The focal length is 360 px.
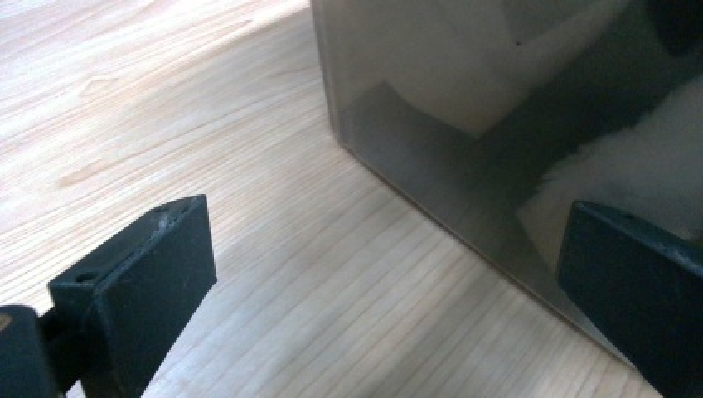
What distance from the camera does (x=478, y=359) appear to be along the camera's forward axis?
128 millimetres

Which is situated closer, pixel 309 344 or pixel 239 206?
pixel 309 344

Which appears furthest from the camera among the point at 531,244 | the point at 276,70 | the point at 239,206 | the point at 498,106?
the point at 276,70

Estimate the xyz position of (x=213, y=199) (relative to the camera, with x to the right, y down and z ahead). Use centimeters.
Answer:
(-6.3, 0.0, 16.2)

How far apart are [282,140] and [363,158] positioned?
0.044 metres

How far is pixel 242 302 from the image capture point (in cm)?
13.7

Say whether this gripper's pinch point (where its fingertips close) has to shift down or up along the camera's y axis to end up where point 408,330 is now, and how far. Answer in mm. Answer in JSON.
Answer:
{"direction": "down", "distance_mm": 41}

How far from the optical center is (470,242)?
0.490 feet

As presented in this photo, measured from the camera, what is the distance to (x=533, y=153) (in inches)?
3.44

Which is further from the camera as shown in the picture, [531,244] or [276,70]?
[276,70]

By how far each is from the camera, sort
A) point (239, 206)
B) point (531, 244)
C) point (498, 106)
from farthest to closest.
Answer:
point (239, 206) > point (531, 244) > point (498, 106)

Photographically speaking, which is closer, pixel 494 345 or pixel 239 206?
pixel 494 345

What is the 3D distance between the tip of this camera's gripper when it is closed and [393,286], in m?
0.040

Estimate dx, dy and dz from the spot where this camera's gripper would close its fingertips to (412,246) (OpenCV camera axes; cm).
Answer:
(1.6, 1.2, 3.9)

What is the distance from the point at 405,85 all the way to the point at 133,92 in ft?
0.555

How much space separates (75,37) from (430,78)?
0.808ft

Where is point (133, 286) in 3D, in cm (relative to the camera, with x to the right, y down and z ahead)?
(-3.9, 1.6, 6.5)

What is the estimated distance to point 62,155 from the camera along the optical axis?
0.572 feet

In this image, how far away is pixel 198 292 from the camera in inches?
3.39

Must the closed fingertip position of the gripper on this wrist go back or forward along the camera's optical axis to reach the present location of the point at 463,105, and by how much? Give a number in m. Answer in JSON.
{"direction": "back", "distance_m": 0.019}

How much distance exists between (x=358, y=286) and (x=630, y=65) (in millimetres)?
109

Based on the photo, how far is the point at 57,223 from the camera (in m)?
0.154

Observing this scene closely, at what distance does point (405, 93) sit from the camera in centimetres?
10.9

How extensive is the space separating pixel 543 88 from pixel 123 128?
0.193 meters

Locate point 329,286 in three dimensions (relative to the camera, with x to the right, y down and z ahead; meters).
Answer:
(-0.009, 0.034, 0.142)

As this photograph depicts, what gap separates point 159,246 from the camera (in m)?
0.072
